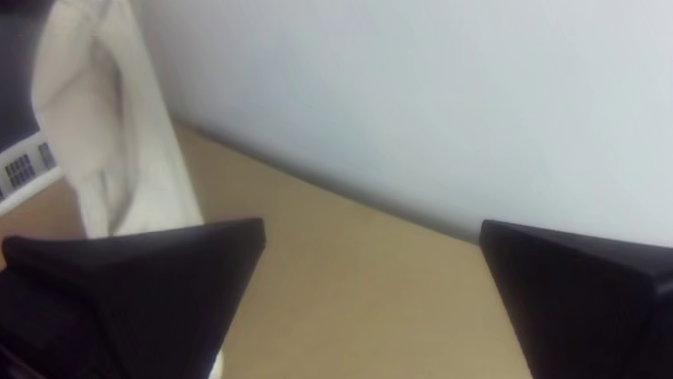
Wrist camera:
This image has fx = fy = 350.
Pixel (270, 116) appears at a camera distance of 31.3 in.
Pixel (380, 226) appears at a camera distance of 22.6 in.
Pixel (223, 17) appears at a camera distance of 28.4 in.
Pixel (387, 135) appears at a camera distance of 25.7 in.
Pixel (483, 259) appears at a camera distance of 19.9 in.
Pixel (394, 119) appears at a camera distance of 24.6 in.
